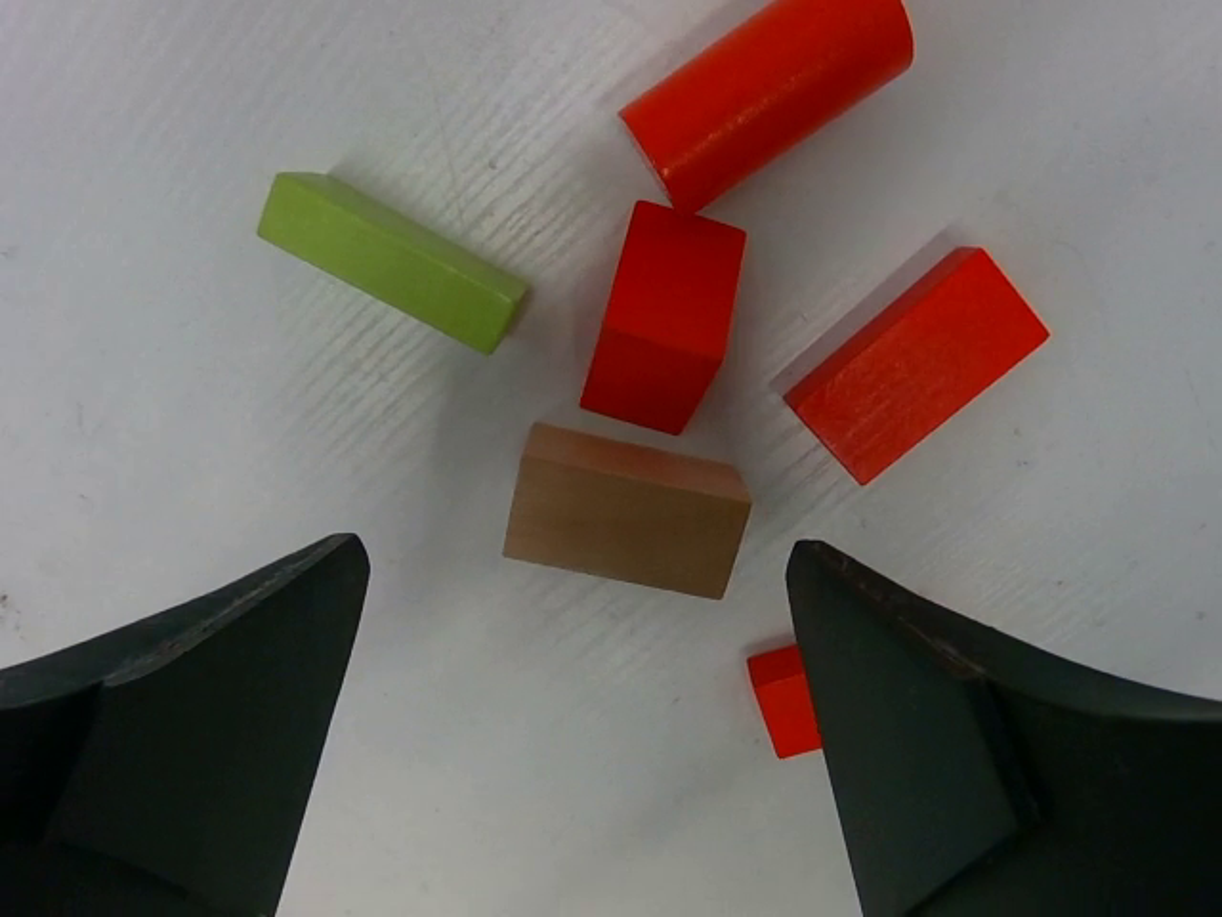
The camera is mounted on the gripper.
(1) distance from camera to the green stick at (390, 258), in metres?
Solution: 0.139m.
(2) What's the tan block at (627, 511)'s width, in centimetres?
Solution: 3.1cm.
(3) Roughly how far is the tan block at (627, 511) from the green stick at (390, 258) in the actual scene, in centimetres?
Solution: 6.8cm.
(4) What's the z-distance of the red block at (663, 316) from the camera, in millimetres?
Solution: 148mm.
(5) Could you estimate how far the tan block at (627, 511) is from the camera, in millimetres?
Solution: 156mm.
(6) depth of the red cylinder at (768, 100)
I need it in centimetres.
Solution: 13.2cm.
